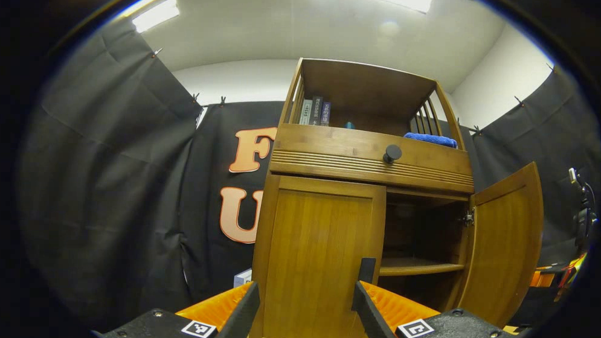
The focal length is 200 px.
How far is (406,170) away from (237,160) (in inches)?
34.81

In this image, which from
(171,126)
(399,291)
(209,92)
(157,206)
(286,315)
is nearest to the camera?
(286,315)

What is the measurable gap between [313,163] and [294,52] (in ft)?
6.838

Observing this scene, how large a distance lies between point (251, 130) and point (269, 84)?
920 millimetres

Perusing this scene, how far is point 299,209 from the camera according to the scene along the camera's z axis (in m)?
0.398

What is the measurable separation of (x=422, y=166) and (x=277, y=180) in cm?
35.5

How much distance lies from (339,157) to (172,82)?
1123 millimetres

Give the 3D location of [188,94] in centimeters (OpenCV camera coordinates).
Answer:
(-75.1, -59.2, 105.9)

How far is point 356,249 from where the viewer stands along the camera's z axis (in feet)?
1.181

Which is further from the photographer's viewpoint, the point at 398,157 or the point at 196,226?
the point at 196,226

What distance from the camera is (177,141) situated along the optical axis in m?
0.975

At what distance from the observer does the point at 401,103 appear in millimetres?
798

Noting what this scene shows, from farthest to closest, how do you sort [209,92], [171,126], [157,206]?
[209,92]
[171,126]
[157,206]

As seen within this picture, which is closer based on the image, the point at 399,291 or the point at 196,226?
the point at 399,291

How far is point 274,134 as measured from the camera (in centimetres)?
109.4

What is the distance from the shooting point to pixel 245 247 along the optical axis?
2.924ft

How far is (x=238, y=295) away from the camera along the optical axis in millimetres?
107

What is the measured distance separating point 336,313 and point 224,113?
4.501 ft

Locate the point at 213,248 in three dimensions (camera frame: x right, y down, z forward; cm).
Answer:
(-49.5, 49.2, 91.7)

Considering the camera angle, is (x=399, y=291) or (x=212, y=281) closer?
(x=399, y=291)

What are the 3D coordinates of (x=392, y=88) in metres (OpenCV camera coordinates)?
(0.401, -0.424, 0.732)

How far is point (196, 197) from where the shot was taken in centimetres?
97.9

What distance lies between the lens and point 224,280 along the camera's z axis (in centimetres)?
85.4
